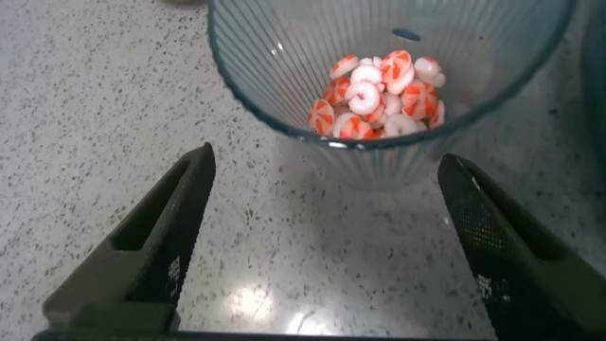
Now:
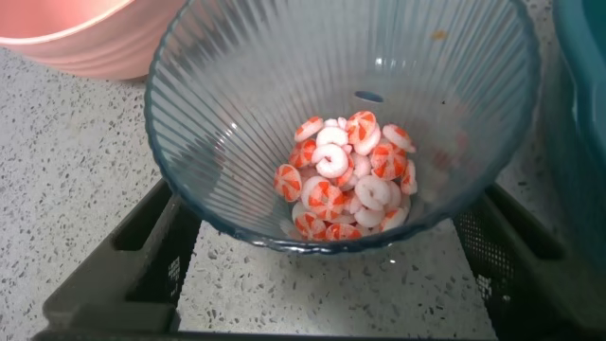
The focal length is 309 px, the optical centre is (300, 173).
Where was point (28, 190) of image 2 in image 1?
[88, 103]
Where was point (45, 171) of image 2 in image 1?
[101, 87]
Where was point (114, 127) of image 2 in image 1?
[160, 47]
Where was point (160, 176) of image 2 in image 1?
[204, 94]
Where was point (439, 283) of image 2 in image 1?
hidden
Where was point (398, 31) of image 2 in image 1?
out of view
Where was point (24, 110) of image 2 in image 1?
[77, 29]
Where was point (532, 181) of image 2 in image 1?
[564, 109]
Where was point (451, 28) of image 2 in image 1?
out of view
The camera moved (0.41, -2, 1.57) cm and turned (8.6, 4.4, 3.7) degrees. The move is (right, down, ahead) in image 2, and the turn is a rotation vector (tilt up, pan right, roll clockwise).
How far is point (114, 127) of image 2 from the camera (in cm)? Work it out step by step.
Same point in image 1: (160, 47)
Lens distortion: small
With the camera's turn undone = (160, 47) rotated by (-8.6, -4.4, -3.7) degrees = (131, 104)
Disparity in y = 104 − 127 = -23 px
Pixels from centre = 104 − 173 = -69 px
Depth = (focal length × move down − pixels from centre × move ahead) ÷ disparity = (309 × (-2) − (-69) × 1.57) ÷ (-23) = (-618 − (-108.33)) ÷ (-23) = -509.67 ÷ (-23) = 22.2 cm
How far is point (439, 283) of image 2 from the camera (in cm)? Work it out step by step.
Same point in image 1: hidden, so can't triangulate
Estimated depth ≈ 14.3 cm
